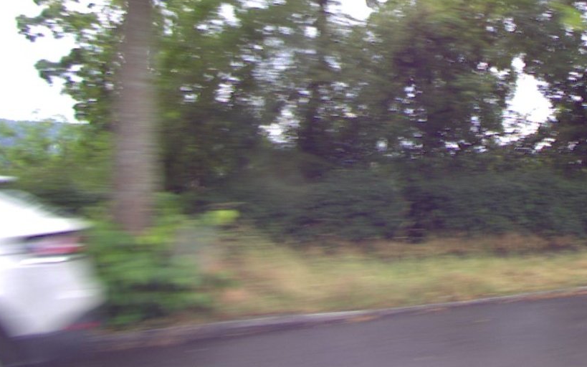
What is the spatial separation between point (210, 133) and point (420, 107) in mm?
4333

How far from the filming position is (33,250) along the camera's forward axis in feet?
14.2

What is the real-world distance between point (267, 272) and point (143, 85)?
224 centimetres

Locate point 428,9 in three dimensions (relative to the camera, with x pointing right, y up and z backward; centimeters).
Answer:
(243, 301, -1244)

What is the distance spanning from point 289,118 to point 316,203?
1987mm

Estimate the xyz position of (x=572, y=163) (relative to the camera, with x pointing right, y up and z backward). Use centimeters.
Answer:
(656, 44, -1590)

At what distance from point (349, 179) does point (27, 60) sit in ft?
41.7

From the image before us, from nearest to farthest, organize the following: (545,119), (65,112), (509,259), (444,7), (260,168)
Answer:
(509,259) → (444,7) → (260,168) → (545,119) → (65,112)

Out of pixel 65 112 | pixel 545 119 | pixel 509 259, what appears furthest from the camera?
pixel 65 112

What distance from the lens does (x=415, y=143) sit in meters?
13.7

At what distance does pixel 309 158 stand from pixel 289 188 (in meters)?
1.42

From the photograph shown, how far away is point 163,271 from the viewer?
631cm

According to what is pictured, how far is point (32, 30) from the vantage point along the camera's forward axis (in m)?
20.1

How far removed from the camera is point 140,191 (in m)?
7.18

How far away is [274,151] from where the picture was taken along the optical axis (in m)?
12.7

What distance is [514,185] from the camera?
13.5 m

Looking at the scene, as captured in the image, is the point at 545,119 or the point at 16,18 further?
the point at 16,18

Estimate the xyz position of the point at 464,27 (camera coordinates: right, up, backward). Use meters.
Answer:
(3.73, 3.26, -14.89)

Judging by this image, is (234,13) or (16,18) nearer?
(234,13)

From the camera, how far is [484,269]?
9027mm

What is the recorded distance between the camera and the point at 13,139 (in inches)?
885

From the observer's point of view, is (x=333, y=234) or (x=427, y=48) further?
(x=427, y=48)

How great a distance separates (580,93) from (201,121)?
31.6ft
